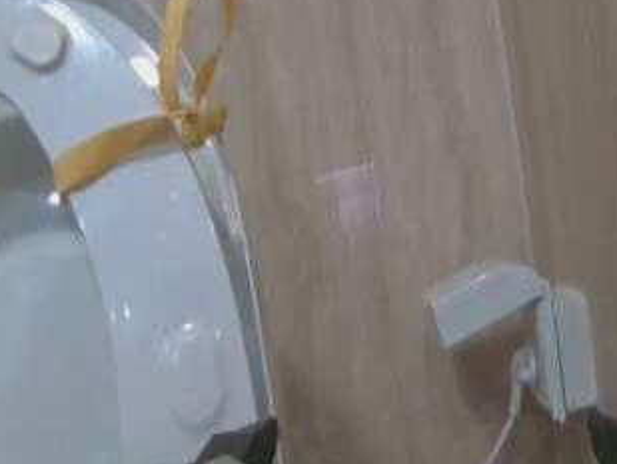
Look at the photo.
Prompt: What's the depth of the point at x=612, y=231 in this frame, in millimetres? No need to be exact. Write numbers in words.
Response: Five hundred thirty-eight millimetres

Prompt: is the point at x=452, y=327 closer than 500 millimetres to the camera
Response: No

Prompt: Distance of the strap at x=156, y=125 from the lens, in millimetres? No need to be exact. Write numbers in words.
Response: Four hundred twenty-four millimetres

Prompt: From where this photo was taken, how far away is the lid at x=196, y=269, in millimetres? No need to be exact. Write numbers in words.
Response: Three hundred ninety-five millimetres

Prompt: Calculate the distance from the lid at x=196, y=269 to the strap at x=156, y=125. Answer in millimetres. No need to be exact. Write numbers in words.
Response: Seventy-eight millimetres

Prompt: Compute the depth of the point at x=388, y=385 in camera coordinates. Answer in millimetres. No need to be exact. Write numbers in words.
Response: Seven hundred twenty millimetres

